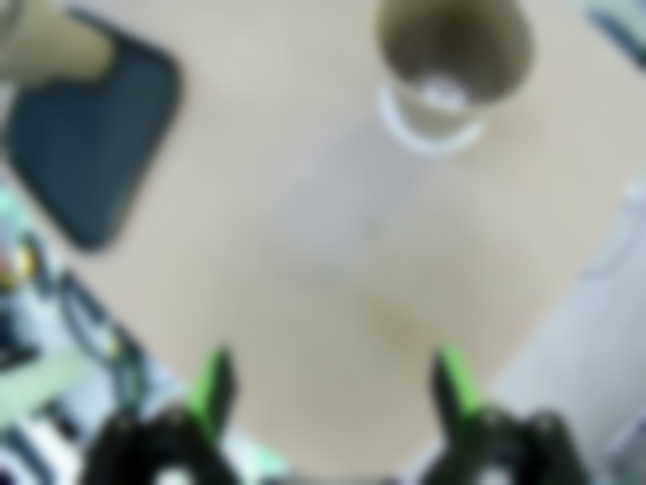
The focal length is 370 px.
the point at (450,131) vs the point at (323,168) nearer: the point at (450,131)
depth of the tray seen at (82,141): 377 mm
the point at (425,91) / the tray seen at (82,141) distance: 406 mm
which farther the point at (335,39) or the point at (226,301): the point at (226,301)
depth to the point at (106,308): 408 mm
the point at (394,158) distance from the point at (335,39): 129 mm
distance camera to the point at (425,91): 298 mm
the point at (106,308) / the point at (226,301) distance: 184 mm
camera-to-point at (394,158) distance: 314 mm
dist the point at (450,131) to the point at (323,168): 131 mm
